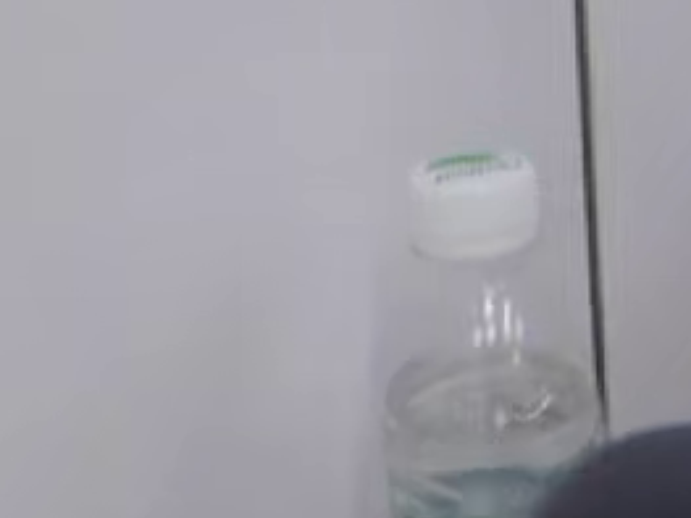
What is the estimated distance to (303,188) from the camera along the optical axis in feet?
1.41

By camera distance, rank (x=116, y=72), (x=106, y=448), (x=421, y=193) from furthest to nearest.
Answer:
(x=106, y=448)
(x=116, y=72)
(x=421, y=193)

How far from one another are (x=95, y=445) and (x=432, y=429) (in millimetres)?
168

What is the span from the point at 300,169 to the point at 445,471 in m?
0.14

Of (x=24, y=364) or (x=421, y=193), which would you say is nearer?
(x=421, y=193)

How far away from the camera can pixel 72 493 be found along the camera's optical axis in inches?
18.12

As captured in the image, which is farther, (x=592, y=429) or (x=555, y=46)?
(x=555, y=46)

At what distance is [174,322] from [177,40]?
3.73 inches

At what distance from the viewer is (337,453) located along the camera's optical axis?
1.521 ft

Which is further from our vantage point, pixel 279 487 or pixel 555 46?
pixel 279 487

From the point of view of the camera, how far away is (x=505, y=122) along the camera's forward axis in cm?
42.8

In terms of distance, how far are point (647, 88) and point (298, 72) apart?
11.6 cm

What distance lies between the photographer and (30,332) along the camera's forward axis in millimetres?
440

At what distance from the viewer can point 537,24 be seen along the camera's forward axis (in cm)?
41.8

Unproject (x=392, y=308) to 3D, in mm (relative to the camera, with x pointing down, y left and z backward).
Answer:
(17, -16, -447)

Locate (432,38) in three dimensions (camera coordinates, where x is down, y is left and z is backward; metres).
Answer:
(-0.071, -0.028, -0.417)

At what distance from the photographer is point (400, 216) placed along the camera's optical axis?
0.44 metres

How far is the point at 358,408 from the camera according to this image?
1.505ft

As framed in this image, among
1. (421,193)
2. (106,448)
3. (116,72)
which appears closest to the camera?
(421,193)

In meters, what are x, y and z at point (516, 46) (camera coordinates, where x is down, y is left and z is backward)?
(-0.069, -0.056, -0.420)

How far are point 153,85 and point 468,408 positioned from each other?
0.518ft

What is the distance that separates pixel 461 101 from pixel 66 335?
152 mm

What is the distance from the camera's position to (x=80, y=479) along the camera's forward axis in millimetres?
459
